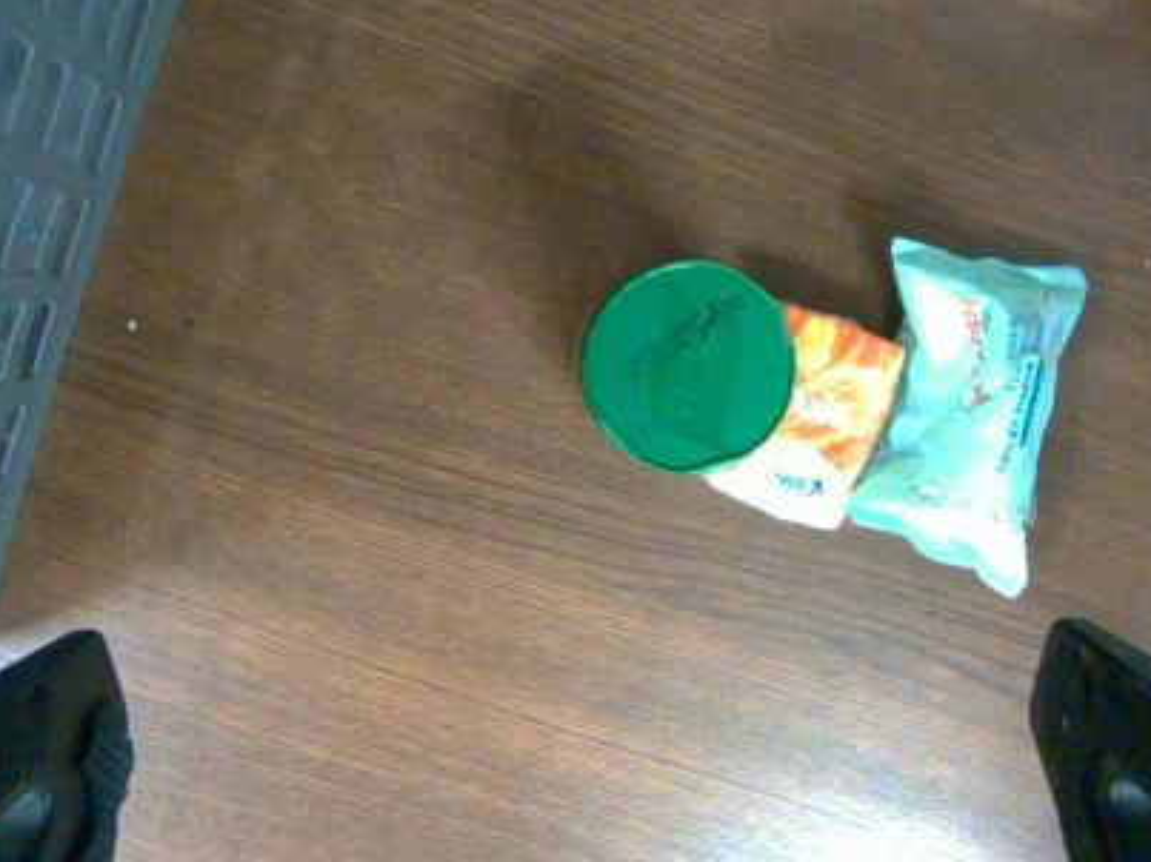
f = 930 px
If I tell someone standing where the camera is to look right of the green-lidded jar to find the teal tissue packet @ x=992, y=309, is that correct advice?
1: yes
2: no
1
Which side edge of the image, right or left, would the teal tissue packet @ x=992, y=309 reach first if pushed sideways along the shortest route out?
1: right
2: left
1
